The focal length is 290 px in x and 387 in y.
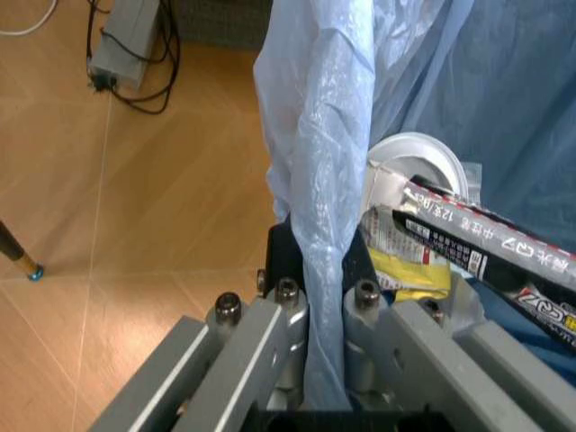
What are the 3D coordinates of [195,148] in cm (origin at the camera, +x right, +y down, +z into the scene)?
(-29.0, -15.9, 92.5)

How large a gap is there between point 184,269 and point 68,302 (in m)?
0.28

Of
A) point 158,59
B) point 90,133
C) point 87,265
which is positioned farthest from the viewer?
point 158,59

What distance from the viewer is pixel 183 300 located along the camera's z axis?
0.80m

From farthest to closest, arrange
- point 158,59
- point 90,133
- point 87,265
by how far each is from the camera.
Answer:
point 158,59 → point 90,133 → point 87,265

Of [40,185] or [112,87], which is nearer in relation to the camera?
[40,185]

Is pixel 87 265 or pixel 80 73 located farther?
pixel 80 73

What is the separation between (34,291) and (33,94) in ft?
1.47

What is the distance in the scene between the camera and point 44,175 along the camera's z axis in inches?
31.68

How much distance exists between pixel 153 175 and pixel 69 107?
29.5 cm

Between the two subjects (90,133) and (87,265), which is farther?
(90,133)

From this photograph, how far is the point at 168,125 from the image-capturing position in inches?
36.42

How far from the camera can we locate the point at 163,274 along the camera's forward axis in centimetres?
80.5

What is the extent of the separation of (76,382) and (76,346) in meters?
0.06

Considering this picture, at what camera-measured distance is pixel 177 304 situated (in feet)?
2.60

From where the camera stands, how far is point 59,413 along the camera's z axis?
67.4cm

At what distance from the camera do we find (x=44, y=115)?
0.85 meters

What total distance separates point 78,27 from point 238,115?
1.819 feet

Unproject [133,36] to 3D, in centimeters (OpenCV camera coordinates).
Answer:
(-49.0, -42.8, 92.7)

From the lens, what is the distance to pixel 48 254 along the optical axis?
755mm

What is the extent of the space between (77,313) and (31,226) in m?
0.22

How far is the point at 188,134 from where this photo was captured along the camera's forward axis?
0.93 metres

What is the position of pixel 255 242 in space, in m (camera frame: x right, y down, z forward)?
(-0.098, 0.059, 0.884)
